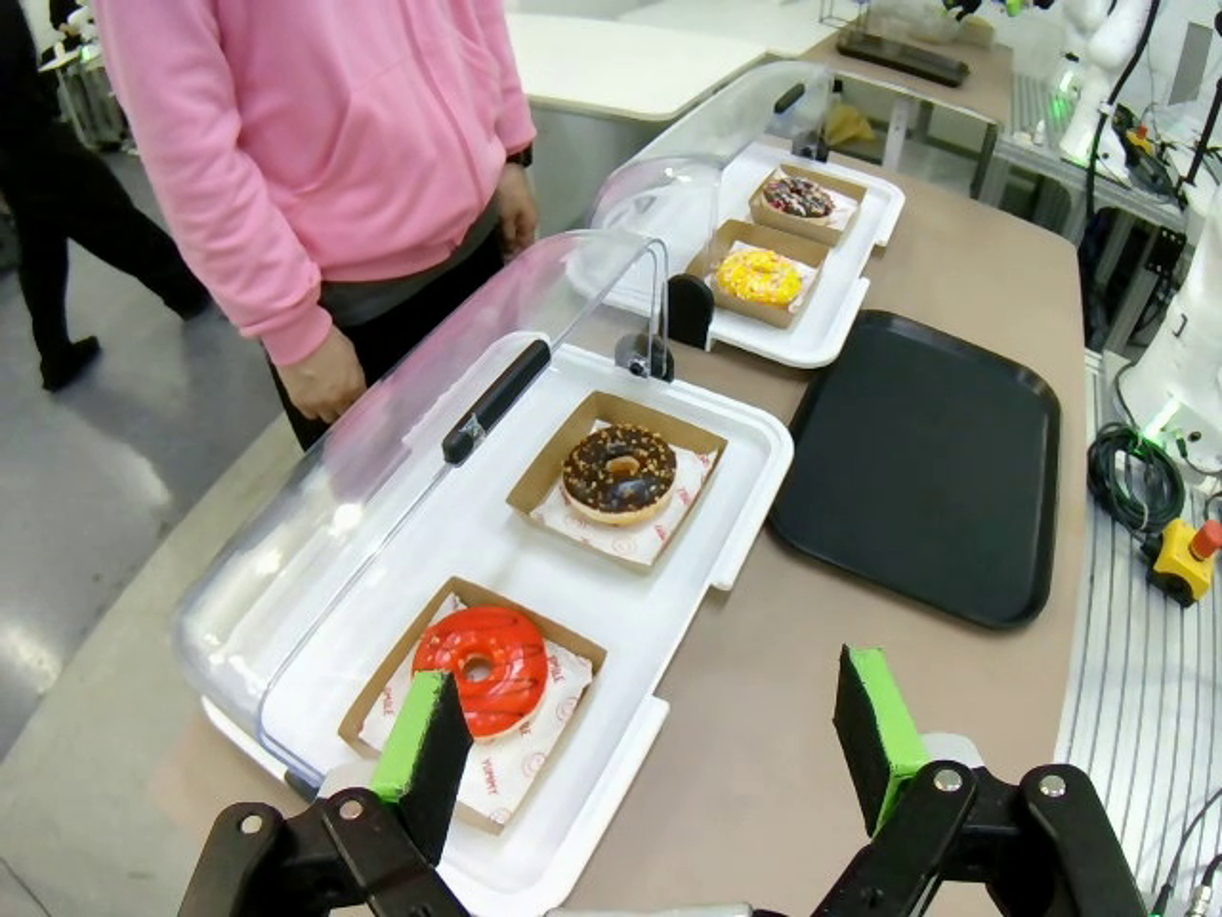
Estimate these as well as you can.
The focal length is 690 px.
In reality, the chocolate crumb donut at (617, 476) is 9.0 cm wide.
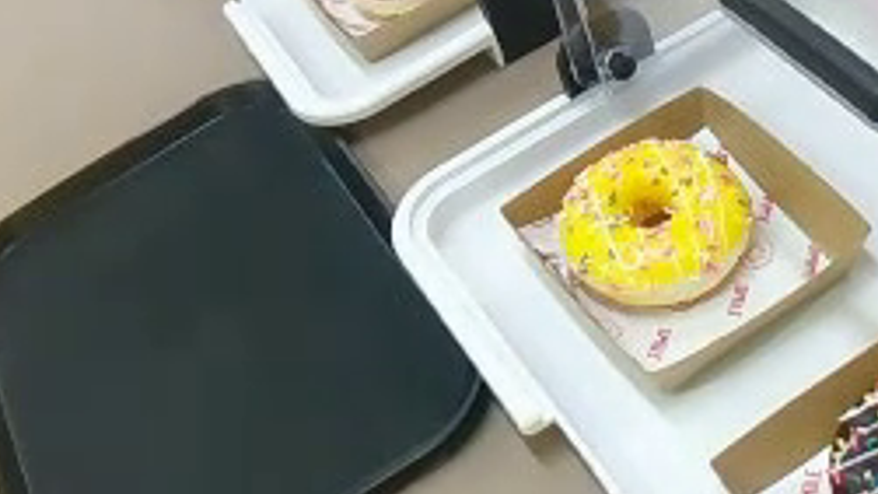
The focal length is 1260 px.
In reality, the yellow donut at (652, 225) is 9.2 cm wide.
